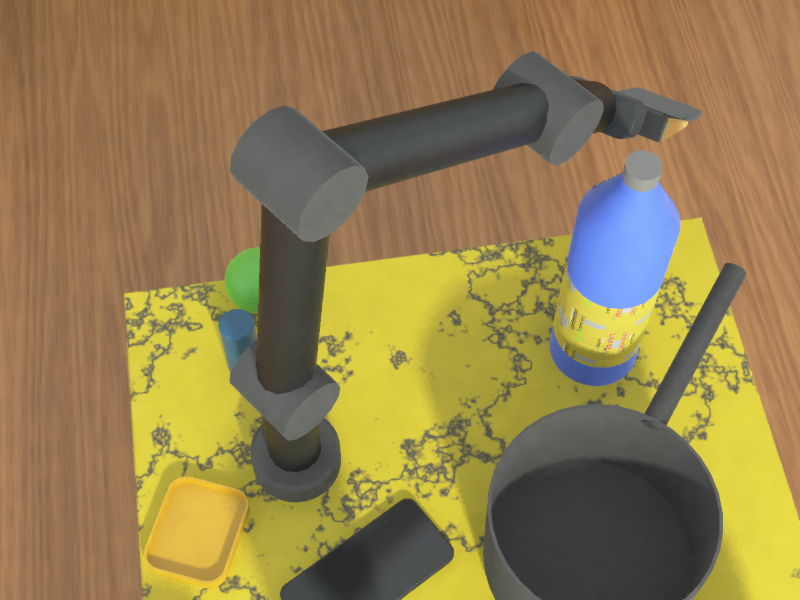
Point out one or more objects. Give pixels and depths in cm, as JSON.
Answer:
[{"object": "bottle", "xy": [614, 272], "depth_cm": 112.4}, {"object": "cylinder", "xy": [236, 334], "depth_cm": 123.8}]

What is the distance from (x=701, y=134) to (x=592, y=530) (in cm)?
129.1

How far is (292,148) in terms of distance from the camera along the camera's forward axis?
2.863 ft

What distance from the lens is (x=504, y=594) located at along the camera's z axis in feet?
3.78

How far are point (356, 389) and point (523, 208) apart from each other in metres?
1.03

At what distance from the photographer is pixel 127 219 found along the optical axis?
2262 millimetres

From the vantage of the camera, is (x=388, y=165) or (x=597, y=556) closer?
(x=388, y=165)

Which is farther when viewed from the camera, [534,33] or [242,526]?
[534,33]

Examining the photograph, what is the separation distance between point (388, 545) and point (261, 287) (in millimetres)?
340

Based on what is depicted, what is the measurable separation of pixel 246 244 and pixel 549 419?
1.16 meters

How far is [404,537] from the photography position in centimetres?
122.0

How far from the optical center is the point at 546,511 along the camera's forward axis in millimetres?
1238

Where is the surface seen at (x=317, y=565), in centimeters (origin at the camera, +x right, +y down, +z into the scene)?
(-7.5, 24.3, 120.6)

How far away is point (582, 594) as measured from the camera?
3.931 ft

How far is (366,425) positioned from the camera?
1286mm

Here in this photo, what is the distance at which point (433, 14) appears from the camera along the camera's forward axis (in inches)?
98.31

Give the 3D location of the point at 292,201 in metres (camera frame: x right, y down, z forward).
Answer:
(-0.071, -0.065, 0.867)

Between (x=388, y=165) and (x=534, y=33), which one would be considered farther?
(x=534, y=33)
